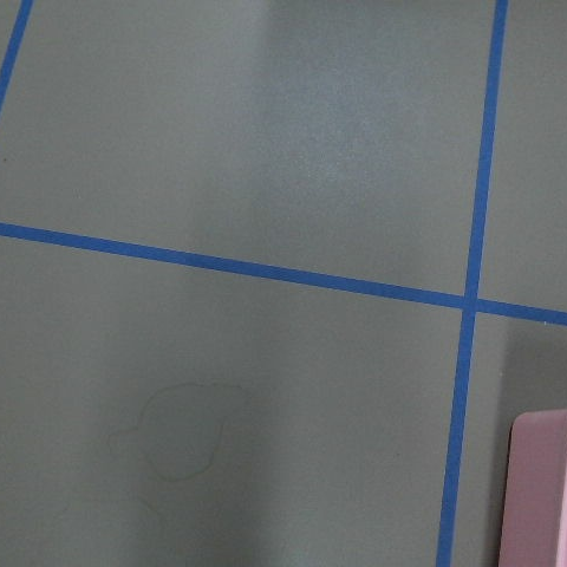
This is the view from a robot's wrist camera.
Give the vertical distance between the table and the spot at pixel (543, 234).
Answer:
0.0 cm
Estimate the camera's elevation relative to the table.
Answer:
41.4 cm
